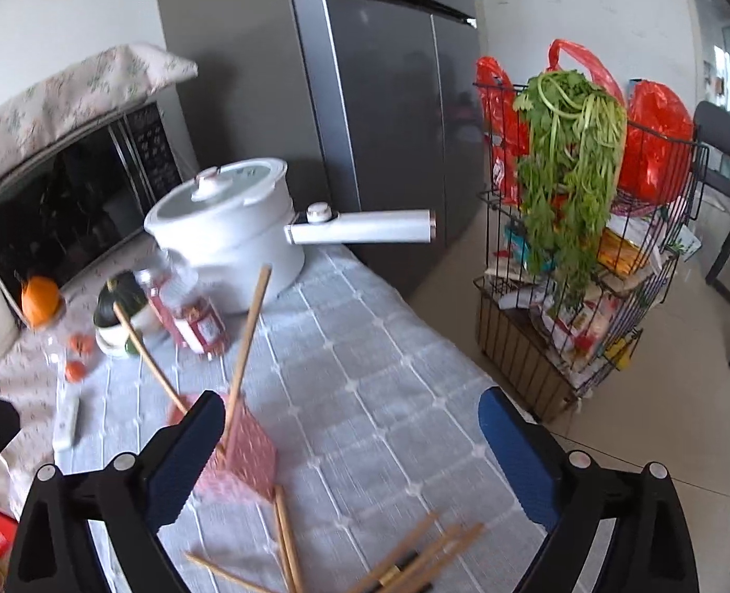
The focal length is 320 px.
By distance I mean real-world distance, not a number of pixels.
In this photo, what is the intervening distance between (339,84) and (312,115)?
9.1 centimetres

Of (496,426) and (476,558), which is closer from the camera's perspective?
(496,426)

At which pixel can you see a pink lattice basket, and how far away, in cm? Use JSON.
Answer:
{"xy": [248, 449], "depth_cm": 23.9}

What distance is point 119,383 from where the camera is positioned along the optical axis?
38.1 cm

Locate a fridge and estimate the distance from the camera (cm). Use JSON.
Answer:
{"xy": [384, 91], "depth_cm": 53.7}

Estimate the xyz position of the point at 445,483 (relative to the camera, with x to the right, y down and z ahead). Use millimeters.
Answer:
(76, 171, 253)

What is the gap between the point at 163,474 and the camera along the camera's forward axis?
6.2cm

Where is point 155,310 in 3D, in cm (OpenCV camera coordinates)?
(-29.4, 1.8, 38.6)

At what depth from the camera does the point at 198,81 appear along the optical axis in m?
0.609

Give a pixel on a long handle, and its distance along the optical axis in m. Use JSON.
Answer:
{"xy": [363, 232], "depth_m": 0.430}

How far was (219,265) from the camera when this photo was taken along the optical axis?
0.399 metres

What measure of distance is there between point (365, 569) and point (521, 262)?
1.476 ft

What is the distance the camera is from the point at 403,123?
2.033 ft

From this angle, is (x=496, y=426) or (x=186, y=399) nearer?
(x=496, y=426)

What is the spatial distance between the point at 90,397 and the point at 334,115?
2.066 ft

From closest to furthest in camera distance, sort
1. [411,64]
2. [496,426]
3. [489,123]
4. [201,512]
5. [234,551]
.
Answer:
[496,426]
[234,551]
[201,512]
[489,123]
[411,64]

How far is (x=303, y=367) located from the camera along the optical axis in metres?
0.383

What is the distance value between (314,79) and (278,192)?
0.789 ft

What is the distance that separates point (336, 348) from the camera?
40.0 centimetres

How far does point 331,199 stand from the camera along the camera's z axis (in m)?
0.620
